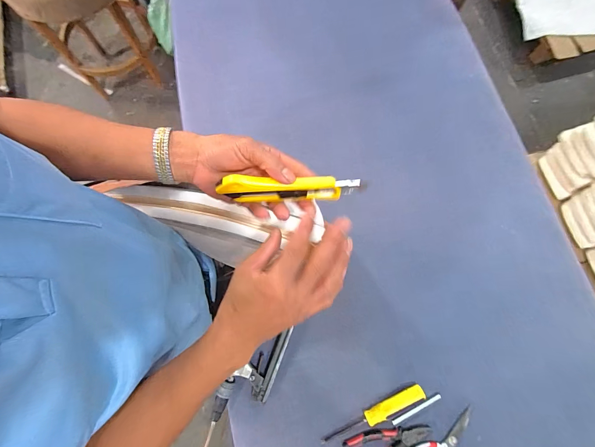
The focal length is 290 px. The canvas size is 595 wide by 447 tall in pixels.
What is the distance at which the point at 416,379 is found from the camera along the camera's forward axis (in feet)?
1.807

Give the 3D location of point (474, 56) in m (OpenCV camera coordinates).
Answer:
(0.443, -0.415, 0.729)

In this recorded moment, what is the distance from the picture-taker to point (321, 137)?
698 millimetres

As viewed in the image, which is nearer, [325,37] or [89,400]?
[89,400]

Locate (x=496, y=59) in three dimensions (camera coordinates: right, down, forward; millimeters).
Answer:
(1096, -900, 1608)

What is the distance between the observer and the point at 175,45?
30.55 inches

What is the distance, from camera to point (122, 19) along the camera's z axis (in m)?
1.364

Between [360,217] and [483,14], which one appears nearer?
[360,217]

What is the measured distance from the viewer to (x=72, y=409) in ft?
0.671

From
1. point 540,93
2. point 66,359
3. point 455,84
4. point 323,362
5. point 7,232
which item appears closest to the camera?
point 7,232

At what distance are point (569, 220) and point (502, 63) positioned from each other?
93.0 cm

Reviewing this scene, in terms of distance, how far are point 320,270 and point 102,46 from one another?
2.135 meters

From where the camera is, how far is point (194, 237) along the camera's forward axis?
1.462 feet

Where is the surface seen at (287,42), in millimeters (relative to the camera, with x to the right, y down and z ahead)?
(-28, -479, 776)

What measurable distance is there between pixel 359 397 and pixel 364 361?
6.1 cm

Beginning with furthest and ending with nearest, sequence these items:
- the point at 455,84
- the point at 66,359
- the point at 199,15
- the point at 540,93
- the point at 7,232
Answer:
the point at 540,93, the point at 199,15, the point at 455,84, the point at 66,359, the point at 7,232

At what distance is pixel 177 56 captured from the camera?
0.756 meters

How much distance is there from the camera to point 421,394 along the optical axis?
0.524 metres

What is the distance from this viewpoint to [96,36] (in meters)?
1.683

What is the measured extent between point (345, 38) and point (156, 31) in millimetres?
785

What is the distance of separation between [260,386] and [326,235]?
397mm

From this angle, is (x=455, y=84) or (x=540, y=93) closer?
(x=455, y=84)

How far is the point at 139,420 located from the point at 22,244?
210 mm
